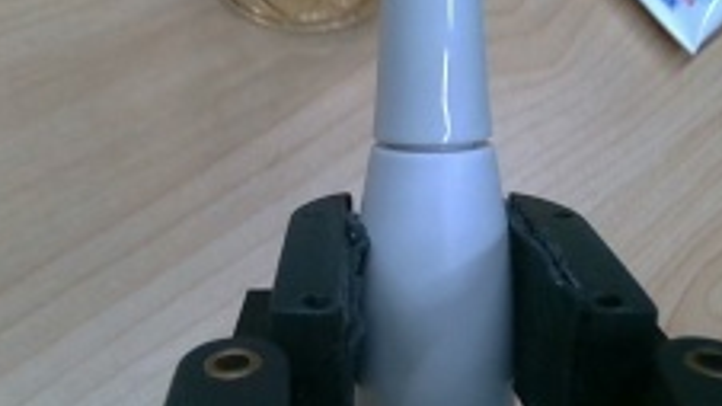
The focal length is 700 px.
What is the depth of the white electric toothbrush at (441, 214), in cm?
9.4
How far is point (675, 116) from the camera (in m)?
0.24
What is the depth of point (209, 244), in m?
0.20
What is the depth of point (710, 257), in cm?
21.9
